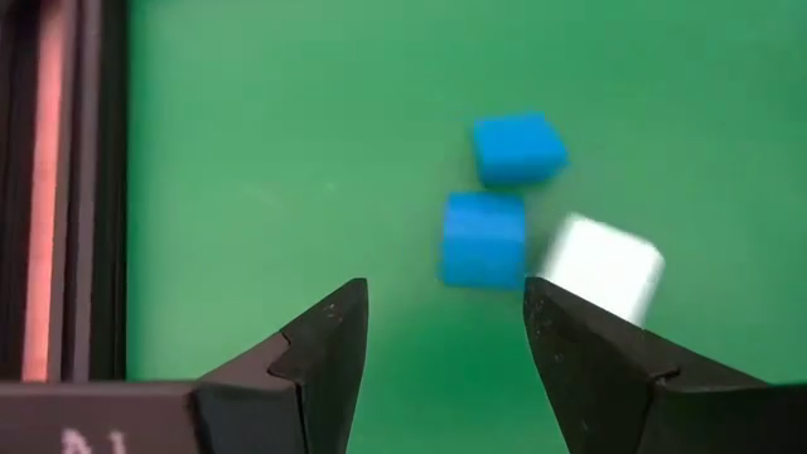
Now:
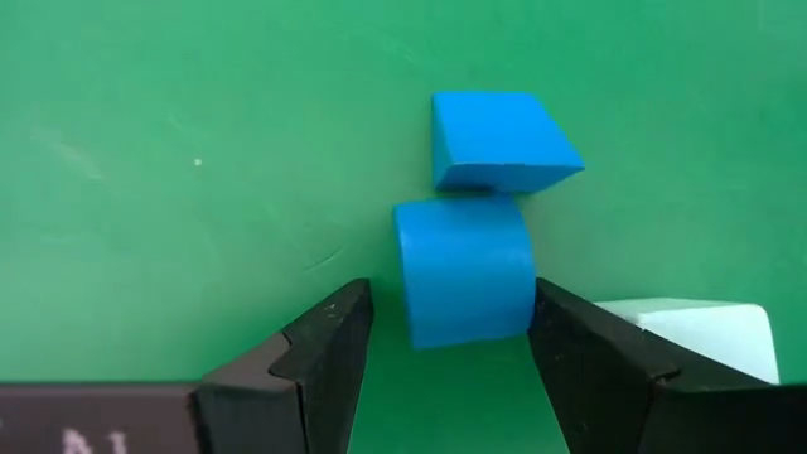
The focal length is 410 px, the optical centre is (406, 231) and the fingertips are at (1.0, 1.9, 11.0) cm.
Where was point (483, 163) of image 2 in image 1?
[498, 161]
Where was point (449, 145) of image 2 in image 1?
[482, 155]
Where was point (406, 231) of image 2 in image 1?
[448, 214]
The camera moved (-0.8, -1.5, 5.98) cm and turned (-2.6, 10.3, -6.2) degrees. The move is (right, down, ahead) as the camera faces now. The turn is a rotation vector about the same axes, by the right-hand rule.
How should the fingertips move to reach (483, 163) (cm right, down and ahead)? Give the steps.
Match in image 1: (498, 161)
Lens distortion: small
Corrected for the turn = (498, 161) rotated by (2.6, -10.3, 6.2) degrees = (431, 150)
Disparity in x = 431 - 483 = -52 px
Pixels from centre = 431 - 406 = 25 px
Depth = (focal length * move right - pixels from centre * move ahead) / disparity = (410 * (-0.8) - 25 * 5.98) / (-52) = (-328 - 149.5) / (-52) = -477.5 / (-52) = 9.2 cm
Right of the camera = (x - centre x) * depth / focal length = (483 - 406) * 9.2 / 410 = 1.7 cm
Down from the camera = (y - centre y) * depth / focal length = (163 - 231) * 9.2 / 410 = -1.5 cm
Offset = (right, down, depth) - fingertips = (1.7, -1.5, 9.2) - (1.0, 1.9, 11.0) = (0.7, -3.4, -1.8) cm
Between the fingers? no
